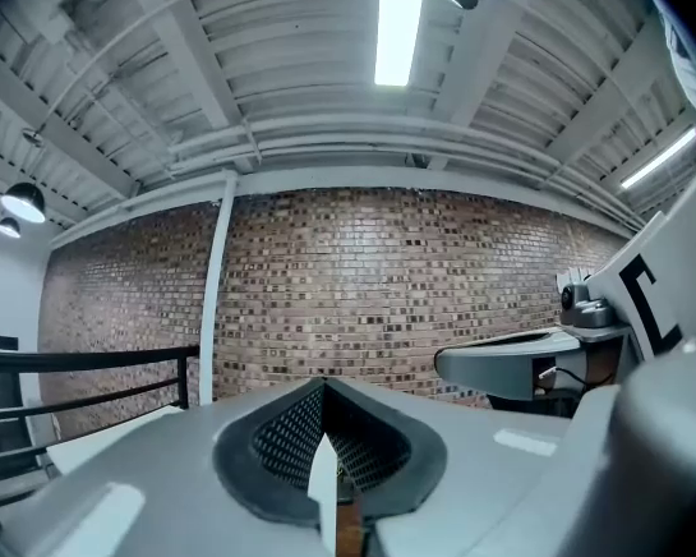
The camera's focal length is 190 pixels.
Depth to the spot at pixel (174, 286), please. Round it. Tell me briefly.

1.3 m or so.

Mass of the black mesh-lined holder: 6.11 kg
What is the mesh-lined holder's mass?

6.11 kg

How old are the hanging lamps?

Can't tell from the photo.

How do the spot at pixel (325, 106) and the spot at pixel (497, 216) compare, which is closer to the camera? Answer in a sentence.

The closer one is the spot at pixel (325, 106).

Find the depth of the brick wall at pixel (427, 281). Round it. Tell me briefly.

Approximately 1.5 m.

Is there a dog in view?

No, there is no dog in view.

Give me the range from the camera to the spot at pixel (219, 314). Round it. Tell me briefly.

Around 1.3 m.

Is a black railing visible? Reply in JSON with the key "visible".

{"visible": true}

